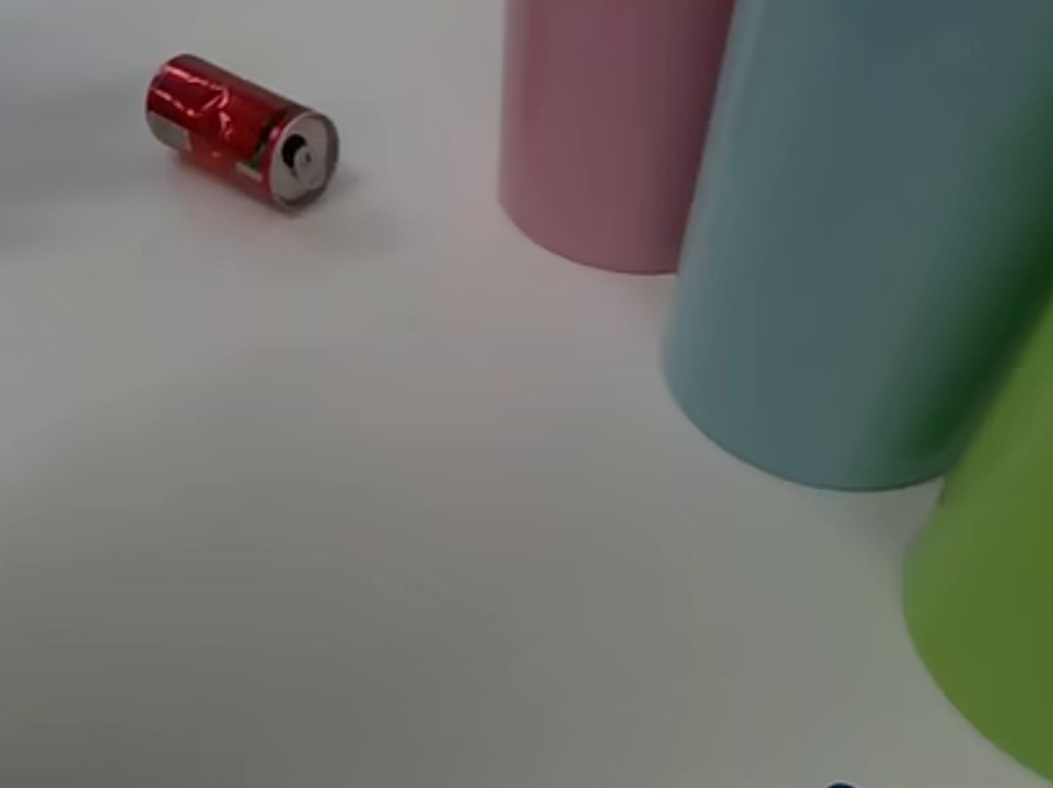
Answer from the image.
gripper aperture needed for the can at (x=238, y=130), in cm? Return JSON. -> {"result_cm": 5.1}
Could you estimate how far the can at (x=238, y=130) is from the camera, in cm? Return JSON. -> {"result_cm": 51.6}
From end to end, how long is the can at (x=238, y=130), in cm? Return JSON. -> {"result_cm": 11.1}
